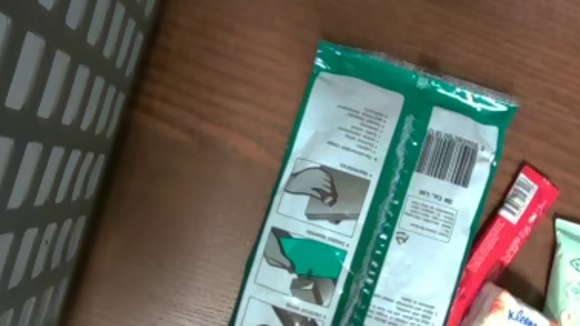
Prompt: Within the frame, could more equal-width items be lined up side by side to the left of the barcode at <450, 154> than to its right? Format: JSON
Response: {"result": "yes"}

Prompt: In a left-right mirrored copy of this photo, which side shows the barcode at <450, 154>, left or right? Format: JSON
Response: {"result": "left"}

